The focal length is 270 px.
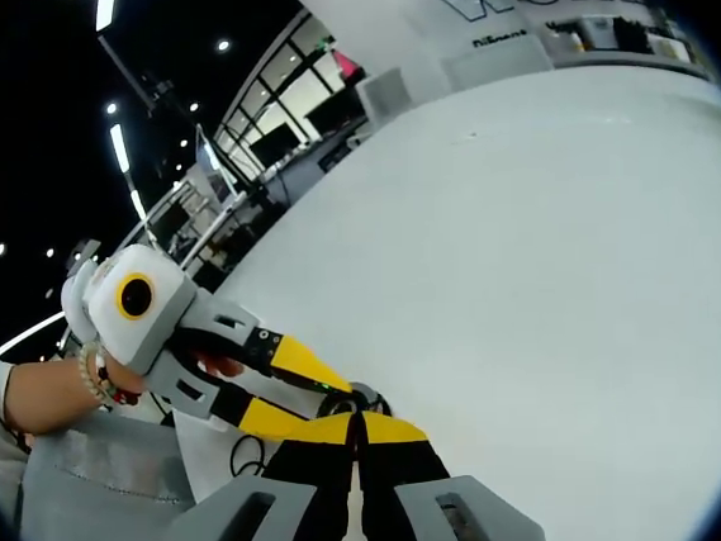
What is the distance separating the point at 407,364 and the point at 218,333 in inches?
4.68

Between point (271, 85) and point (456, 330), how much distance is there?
450.7 cm

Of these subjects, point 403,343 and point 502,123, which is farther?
point 502,123

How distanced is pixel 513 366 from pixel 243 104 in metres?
5.179

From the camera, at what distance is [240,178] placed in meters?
0.750

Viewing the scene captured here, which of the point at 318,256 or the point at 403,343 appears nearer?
the point at 403,343

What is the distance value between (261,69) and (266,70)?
8.5 centimetres

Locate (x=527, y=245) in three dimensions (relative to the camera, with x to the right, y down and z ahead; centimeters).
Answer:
(11.8, -1.9, 16.3)

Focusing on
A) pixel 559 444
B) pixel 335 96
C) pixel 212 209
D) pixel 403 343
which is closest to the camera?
pixel 559 444

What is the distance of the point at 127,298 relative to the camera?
0.106 meters

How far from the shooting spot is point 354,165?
0.650m

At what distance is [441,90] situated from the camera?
1.768 metres

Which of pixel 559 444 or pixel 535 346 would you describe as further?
pixel 535 346

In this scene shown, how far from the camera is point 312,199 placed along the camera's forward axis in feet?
2.043

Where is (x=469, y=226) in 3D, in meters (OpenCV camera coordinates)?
(0.094, -0.039, 0.215)

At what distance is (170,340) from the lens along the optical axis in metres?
0.144

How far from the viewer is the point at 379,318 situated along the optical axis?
19.8 cm

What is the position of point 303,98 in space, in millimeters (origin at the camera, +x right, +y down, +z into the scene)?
(-821, -2550, 3291)

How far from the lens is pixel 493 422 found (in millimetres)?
99

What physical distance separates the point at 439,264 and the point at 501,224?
6.2 cm

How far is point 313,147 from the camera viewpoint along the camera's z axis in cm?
220.0

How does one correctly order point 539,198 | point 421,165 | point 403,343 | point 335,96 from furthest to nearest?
point 335,96
point 421,165
point 539,198
point 403,343

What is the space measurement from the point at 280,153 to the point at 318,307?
9.066 ft
